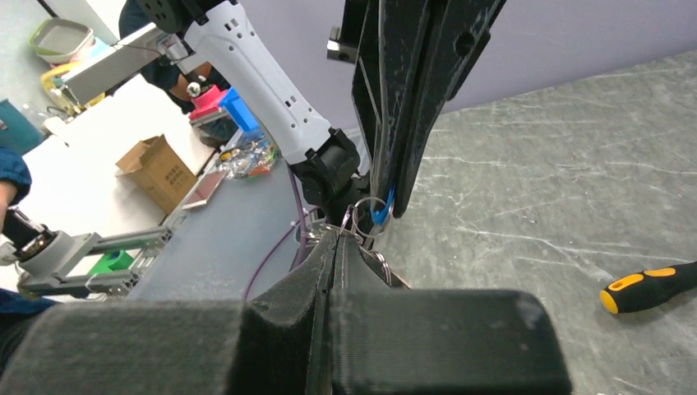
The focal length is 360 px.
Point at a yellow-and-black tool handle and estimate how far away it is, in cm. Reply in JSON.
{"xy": [644, 288], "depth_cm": 29.8}
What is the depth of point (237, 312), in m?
0.034
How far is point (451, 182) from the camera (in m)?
0.541
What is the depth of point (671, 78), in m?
0.508
